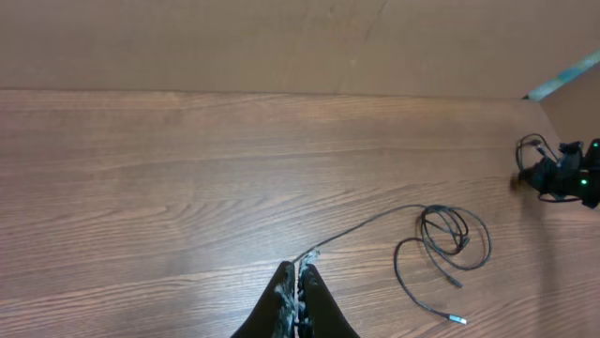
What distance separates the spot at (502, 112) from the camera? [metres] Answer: 0.929
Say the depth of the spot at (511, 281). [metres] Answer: 0.672
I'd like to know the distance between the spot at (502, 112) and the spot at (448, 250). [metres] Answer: 0.533
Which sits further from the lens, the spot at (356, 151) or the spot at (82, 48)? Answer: spot at (356, 151)
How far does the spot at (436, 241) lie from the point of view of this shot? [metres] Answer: 0.664
